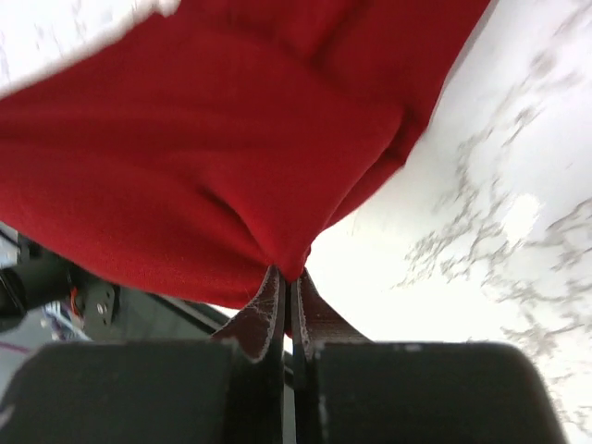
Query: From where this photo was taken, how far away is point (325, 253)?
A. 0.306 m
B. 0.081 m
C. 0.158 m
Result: A. 0.306 m
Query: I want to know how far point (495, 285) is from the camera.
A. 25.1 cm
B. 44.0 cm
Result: A. 25.1 cm
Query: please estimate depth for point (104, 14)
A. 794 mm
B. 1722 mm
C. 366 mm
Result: C. 366 mm
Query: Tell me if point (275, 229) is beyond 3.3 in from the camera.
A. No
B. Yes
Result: B. Yes
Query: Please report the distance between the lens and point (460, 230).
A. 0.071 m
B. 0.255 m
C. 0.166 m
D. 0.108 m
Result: B. 0.255 m
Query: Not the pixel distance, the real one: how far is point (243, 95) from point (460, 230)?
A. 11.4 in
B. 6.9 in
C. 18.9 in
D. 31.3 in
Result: B. 6.9 in
